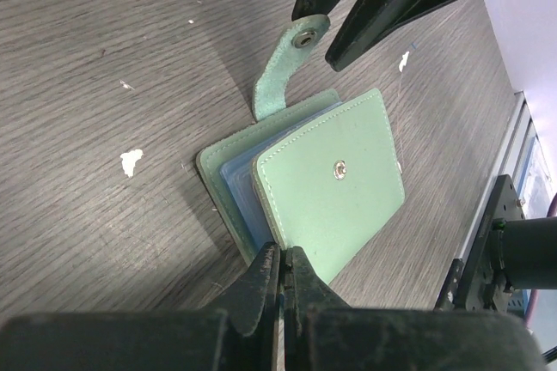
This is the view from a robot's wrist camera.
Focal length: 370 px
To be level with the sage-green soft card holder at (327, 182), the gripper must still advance 0.03 m.
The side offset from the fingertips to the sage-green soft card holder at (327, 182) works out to 0.02 m to the right.
